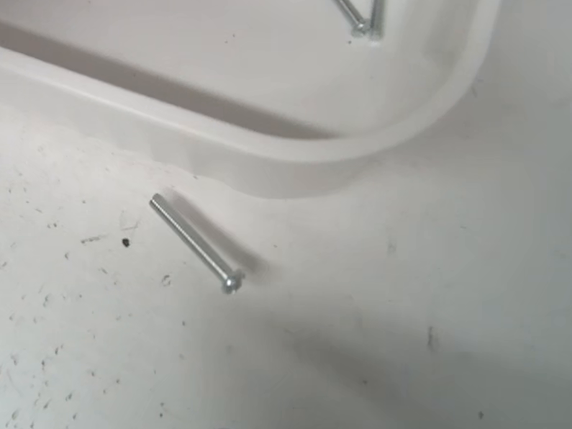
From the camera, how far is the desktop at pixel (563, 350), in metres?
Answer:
0.195 m
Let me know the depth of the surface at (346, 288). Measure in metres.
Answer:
0.189 m
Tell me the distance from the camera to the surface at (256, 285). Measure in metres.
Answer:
0.184 m
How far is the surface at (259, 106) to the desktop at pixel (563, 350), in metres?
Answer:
0.126 m
